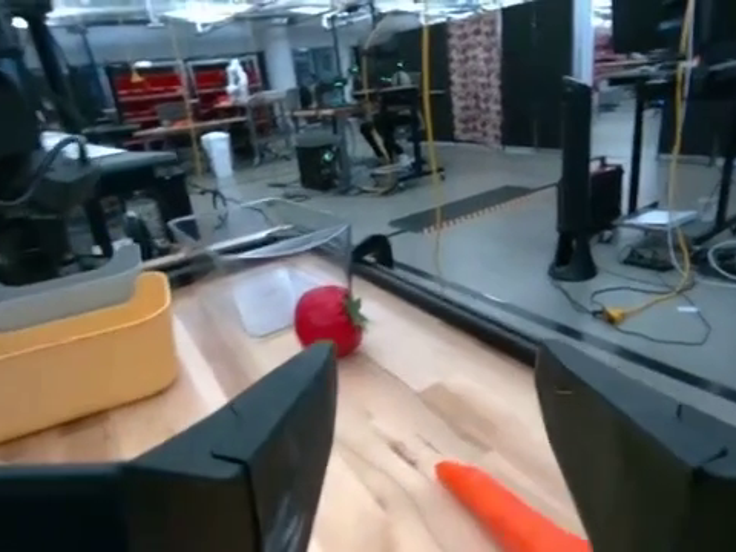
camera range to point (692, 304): 227 cm
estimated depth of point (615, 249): 307 cm
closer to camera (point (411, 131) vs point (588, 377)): Point (588, 377)
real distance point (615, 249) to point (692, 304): 85 cm
